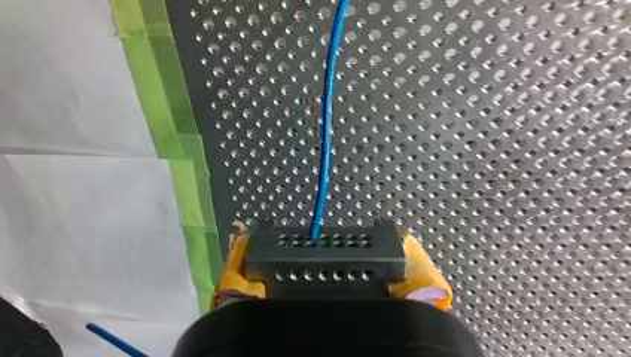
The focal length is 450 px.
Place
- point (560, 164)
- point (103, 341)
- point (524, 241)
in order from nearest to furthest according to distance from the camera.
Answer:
point (560, 164) → point (524, 241) → point (103, 341)

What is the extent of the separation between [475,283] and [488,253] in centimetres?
3.8

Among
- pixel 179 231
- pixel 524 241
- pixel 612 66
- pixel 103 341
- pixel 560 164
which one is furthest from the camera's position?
pixel 103 341

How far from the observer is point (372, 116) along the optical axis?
40.1 centimetres

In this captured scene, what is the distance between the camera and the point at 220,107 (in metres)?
0.420

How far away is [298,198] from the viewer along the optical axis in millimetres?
456

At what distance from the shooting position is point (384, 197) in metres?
0.439

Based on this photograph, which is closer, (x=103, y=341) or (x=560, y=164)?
(x=560, y=164)

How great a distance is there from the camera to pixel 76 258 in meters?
0.572

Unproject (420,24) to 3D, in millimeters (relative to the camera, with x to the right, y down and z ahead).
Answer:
(82, -132, 357)

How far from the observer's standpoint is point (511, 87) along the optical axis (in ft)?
1.225

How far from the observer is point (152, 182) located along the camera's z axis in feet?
1.564

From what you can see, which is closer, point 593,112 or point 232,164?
point 593,112

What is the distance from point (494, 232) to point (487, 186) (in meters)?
0.052

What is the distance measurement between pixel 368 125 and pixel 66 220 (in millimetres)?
381

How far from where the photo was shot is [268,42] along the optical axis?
1.256 ft

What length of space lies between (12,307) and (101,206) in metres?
0.288

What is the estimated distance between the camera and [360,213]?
45.3 centimetres

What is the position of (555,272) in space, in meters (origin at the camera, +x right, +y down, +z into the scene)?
(0.239, 0.082, 0.452)

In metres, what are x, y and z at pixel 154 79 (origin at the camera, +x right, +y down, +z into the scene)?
(-0.151, -0.103, 0.416)

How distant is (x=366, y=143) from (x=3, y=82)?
14.49 inches

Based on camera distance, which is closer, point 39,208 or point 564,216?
point 564,216

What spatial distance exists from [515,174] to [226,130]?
27.1 cm
